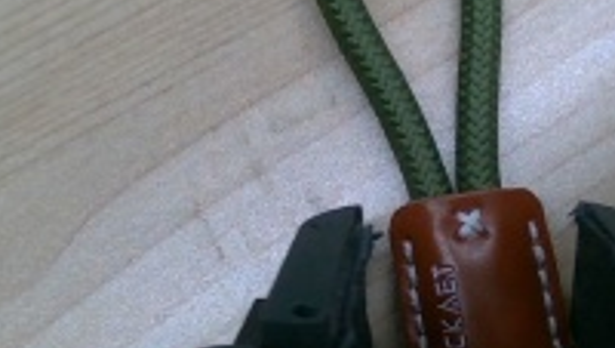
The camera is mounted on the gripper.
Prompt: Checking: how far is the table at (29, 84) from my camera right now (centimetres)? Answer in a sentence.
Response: It's roughly 12.8cm from the lens.

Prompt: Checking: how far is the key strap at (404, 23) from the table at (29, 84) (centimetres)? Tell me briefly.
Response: ~6.8cm

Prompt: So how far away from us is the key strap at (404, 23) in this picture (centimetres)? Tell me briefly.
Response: Depth: 11.9cm.

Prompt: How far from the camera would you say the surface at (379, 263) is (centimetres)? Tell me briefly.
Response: Maybe 10.7cm.

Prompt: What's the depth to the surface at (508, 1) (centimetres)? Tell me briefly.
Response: 11.6cm, roughly.

